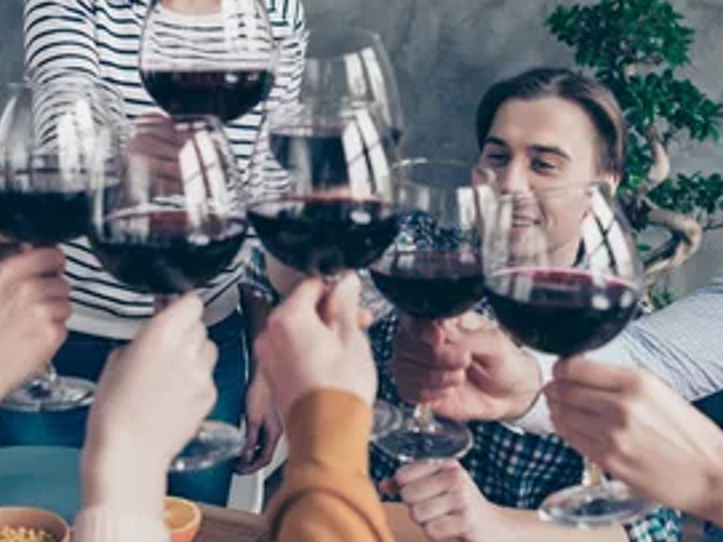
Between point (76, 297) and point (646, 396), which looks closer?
point (646, 396)

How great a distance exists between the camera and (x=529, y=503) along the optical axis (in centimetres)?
175

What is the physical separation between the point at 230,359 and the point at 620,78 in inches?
60.5

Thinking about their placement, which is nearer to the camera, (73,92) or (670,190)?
(73,92)

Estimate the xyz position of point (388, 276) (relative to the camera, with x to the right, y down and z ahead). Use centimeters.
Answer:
(3, 0, 101)

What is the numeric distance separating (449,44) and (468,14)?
0.12 meters

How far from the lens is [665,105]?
286 cm

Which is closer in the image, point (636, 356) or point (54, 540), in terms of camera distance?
point (54, 540)

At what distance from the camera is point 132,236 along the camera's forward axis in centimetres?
83

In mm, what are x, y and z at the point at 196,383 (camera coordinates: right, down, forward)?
(-122, 82, 755)

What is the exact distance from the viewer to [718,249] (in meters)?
3.47

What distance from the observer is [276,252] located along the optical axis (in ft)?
3.03

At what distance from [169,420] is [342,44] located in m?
0.48

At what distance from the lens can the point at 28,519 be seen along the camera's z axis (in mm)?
1180

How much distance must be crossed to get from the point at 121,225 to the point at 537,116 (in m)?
1.31

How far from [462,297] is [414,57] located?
2.70 meters

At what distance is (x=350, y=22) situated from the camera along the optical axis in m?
3.59

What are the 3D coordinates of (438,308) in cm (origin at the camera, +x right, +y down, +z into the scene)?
(8, 4, 102)

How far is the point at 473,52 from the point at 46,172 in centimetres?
282

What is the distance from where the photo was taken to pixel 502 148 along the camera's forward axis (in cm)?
198

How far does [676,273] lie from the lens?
3.50 metres

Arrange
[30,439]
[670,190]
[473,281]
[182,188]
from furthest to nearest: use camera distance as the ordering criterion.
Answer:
[670,190] > [30,439] > [473,281] > [182,188]

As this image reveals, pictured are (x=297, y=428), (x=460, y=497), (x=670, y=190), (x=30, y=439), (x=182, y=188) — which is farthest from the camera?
(x=670, y=190)
